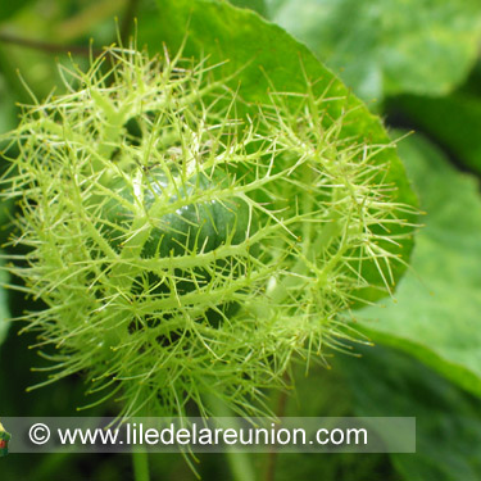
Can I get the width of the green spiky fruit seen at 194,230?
approx. 37 mm
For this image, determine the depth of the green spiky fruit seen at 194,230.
approx. 88 mm
